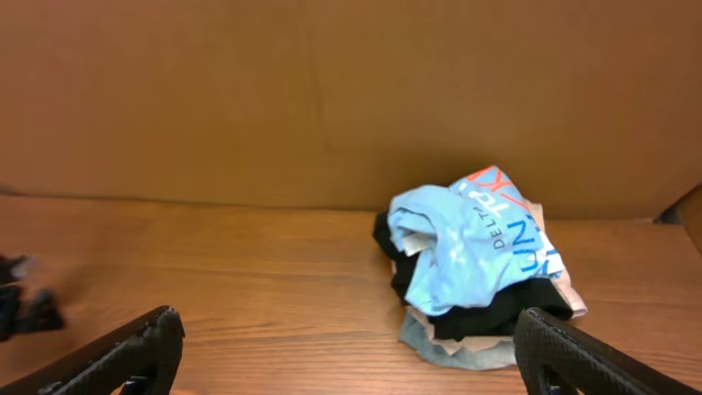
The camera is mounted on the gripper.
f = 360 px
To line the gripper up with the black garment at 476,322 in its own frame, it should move 17.2 cm right and 28.4 cm down.
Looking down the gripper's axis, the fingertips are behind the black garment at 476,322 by 29.6 cm.
